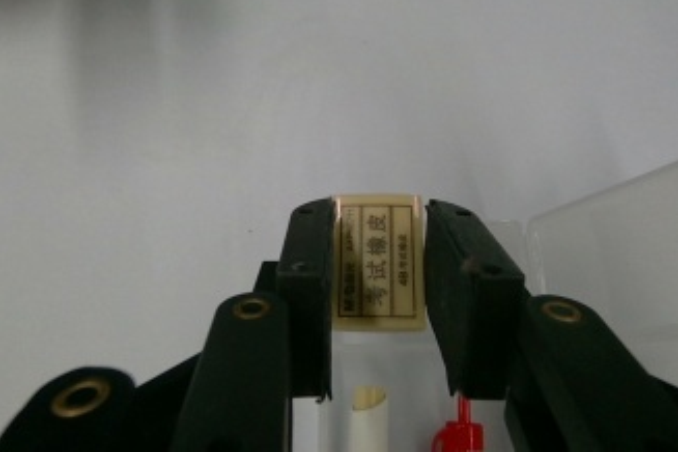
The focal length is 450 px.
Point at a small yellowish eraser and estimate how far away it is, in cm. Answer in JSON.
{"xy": [376, 229], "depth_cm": 8.9}
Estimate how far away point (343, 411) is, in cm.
15.5
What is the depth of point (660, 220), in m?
0.116
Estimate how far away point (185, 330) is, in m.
0.164
